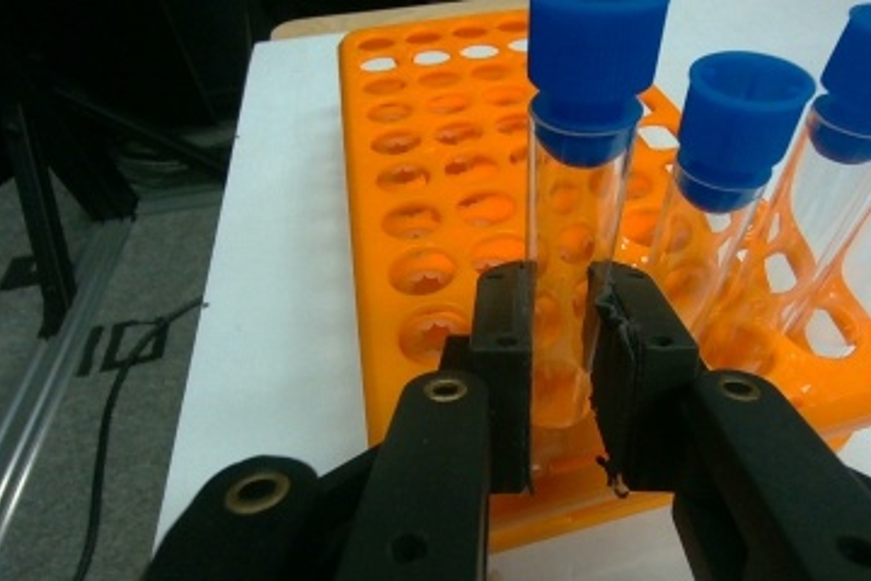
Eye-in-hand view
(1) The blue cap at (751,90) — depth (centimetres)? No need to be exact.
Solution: The blue cap at (751,90) sits 7 cm from the camera.
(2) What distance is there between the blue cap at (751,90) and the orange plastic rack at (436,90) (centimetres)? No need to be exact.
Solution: Going straight from the blue cap at (751,90) to the orange plastic rack at (436,90) covers 16 cm.
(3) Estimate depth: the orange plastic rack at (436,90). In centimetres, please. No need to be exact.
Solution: The orange plastic rack at (436,90) appears at a camera distance of 21 cm.
